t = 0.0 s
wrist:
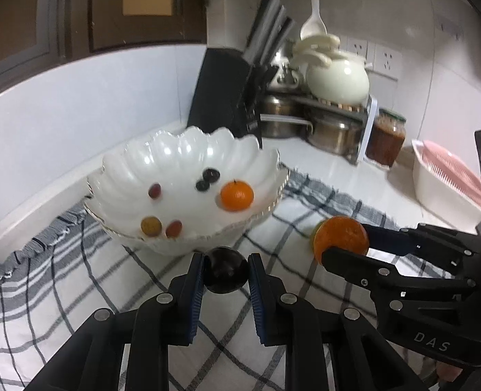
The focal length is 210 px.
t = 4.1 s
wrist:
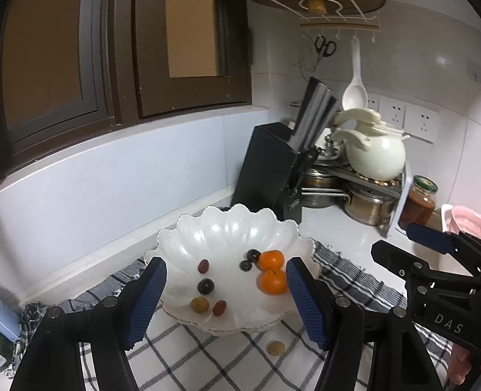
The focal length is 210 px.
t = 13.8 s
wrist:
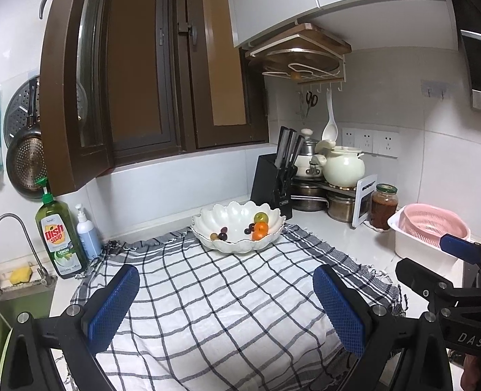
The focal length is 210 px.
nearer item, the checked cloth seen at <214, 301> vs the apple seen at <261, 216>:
the checked cloth
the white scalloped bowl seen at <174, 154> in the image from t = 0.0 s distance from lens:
37.7 cm
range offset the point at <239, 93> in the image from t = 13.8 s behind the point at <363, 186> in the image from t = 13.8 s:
24.1 cm
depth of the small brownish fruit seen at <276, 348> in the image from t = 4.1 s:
22.5 cm
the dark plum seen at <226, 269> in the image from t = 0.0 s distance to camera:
11.0 cm
